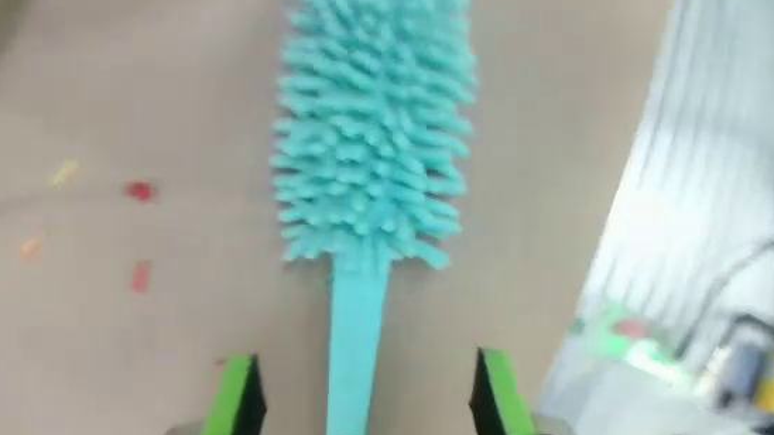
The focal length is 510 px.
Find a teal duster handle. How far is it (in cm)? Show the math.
Location: (360, 288)
Edge pixels: (329, 362), (374, 365)
Size in pixels = √((374 − 329)² + (365 − 362)²) = 45 px
Real size ≈ 2.8 cm
Distance = focal length × real size ÷ size in pixels = 510 × 2.8 ÷ 45 = 31.7 cm
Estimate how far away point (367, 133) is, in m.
0.287
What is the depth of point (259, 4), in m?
0.304
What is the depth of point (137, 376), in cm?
30.7
